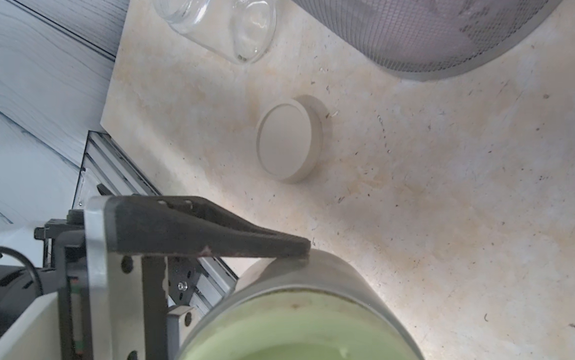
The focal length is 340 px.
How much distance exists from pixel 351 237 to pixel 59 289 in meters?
0.235

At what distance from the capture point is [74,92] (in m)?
0.627

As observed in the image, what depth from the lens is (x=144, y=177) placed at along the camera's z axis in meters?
0.561

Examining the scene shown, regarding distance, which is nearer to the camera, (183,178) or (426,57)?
(426,57)

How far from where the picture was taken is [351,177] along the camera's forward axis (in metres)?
0.323

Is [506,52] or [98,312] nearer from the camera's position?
[98,312]

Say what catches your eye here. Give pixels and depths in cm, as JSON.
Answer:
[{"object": "beige lid", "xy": [291, 139], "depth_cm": 35.5}]

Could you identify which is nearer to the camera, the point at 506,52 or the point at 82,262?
the point at 82,262

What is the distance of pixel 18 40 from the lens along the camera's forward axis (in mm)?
559

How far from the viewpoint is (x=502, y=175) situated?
24.4 cm

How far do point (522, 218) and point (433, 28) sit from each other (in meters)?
0.137

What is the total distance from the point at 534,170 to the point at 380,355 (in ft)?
0.743

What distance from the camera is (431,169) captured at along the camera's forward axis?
0.277 meters

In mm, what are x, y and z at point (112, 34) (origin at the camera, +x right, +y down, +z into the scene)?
(-297, -225, 633)

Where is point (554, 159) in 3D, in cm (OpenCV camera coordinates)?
(18.3, -1.2, 22.6)

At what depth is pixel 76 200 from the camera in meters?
0.680

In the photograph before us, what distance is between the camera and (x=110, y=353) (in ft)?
0.455

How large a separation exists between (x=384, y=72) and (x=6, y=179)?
647 millimetres
